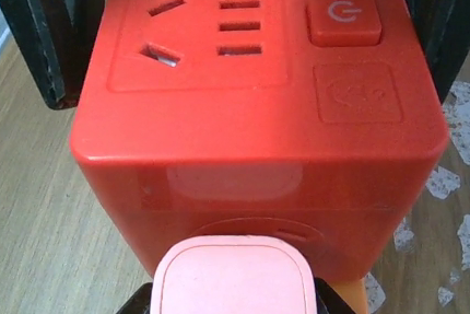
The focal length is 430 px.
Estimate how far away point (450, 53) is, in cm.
7.6
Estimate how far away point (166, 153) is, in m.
0.06
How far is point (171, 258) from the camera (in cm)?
7.4
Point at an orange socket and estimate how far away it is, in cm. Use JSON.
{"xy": [258, 101], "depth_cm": 6.8}
